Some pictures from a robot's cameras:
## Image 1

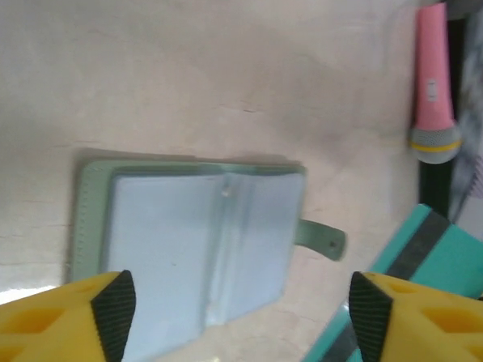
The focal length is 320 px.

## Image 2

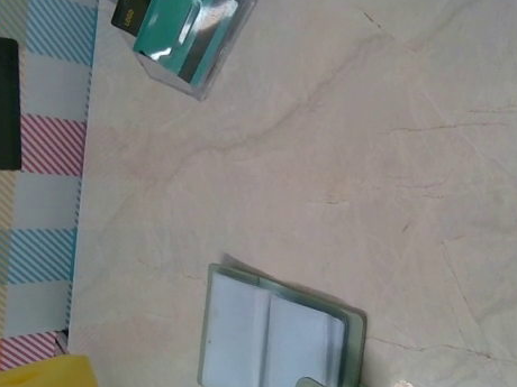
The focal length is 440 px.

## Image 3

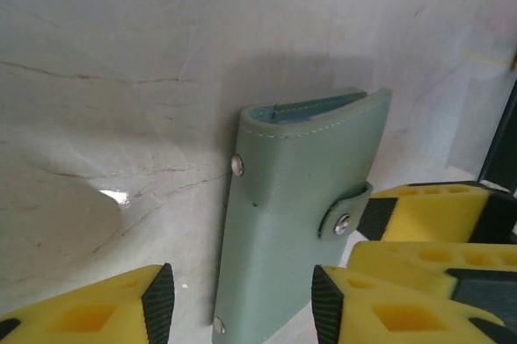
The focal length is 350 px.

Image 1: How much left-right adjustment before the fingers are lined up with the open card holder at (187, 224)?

0.027 meters left

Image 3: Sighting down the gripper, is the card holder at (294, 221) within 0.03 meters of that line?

yep

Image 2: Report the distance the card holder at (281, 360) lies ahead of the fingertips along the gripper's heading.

around 0.155 meters

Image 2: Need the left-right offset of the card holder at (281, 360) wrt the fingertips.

0.020 meters left

